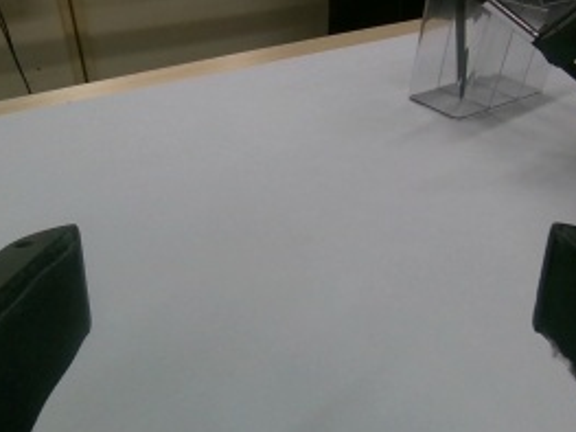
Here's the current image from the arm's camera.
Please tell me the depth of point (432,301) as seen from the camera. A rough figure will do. 24 centimetres.
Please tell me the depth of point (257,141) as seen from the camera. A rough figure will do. 36 centimetres.
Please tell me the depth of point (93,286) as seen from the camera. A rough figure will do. 23 centimetres.
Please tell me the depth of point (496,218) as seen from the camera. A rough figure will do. 29 centimetres.
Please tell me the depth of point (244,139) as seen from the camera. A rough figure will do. 37 centimetres.
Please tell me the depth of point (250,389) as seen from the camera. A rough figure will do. 19 centimetres.
